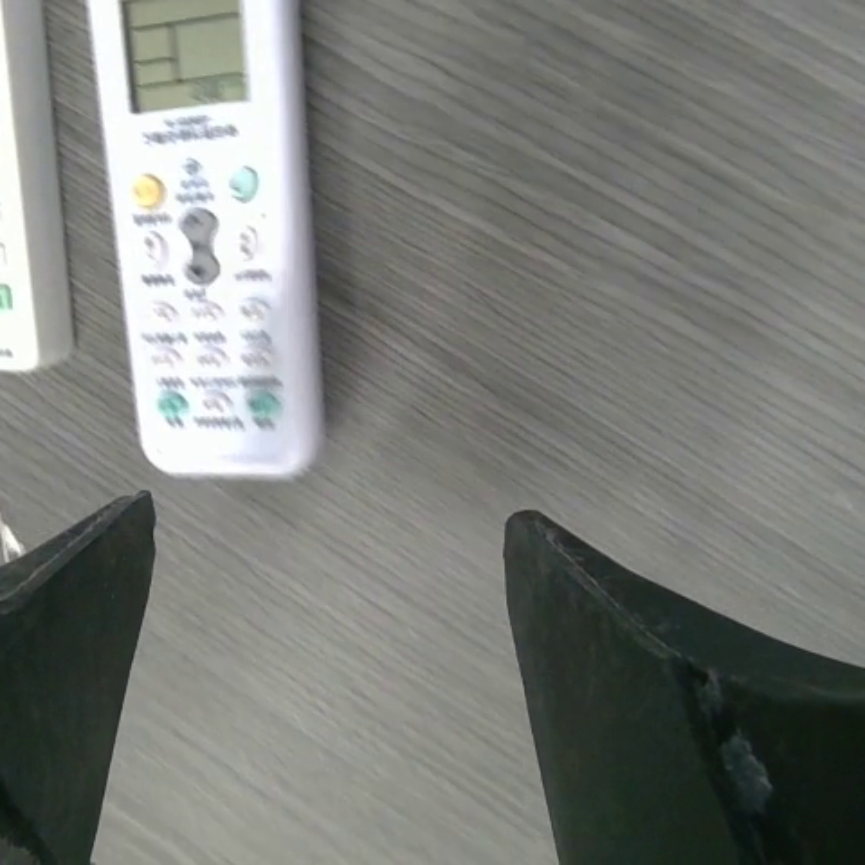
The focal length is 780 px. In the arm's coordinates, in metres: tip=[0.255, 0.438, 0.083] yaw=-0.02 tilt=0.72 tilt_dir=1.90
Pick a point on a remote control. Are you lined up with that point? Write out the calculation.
Remote control: pixel (200, 94)
Where the gripper would land if it went straight down: (400, 446)
Error right in the image ≈ -0.045 m
Error up in the image ≈ 0.087 m
Image right, in the arm's axes = (cos(yaw), sin(yaw)) = (cos(-0.02), sin(-0.02)) = (1.000, -0.020)
Image up, in the arm's axes = (-sin(yaw), cos(yaw)) = (0.020, 1.000)
Move = error right · image right + error up · image up = -0.045 · (1.000, -0.020) + 0.087 · (0.020, 1.000) = (-0.043, 0.088) m
Goal = tip + move = (0.255, 0.438) + (-0.043, 0.088) = (0.212, 0.526) m
Length of the move = √((-0.043)² + 0.088²) = 0.098 m
Lined up (within 0.02 m)? 0.098 ≥ 0.02, so no
